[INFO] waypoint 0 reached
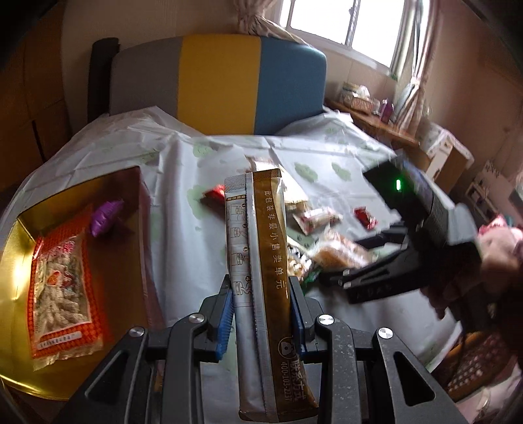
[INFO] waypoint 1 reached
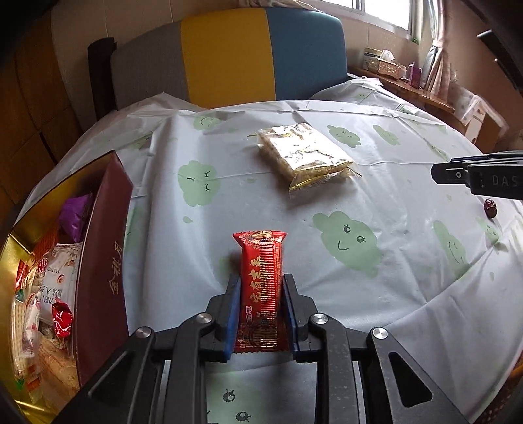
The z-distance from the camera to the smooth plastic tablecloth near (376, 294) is 11.7 centimetres.
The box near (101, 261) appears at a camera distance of 9.9 centimetres.
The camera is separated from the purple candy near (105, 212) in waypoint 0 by 18.6 centimetres.
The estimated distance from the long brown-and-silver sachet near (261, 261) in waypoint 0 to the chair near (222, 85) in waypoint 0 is 93.6 centimetres.
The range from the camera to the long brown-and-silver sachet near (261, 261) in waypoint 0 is 10.8 centimetres.
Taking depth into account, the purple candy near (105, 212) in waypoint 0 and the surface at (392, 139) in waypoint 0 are 130.3 centimetres apart.
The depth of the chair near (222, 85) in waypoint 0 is 74.0 centimetres.
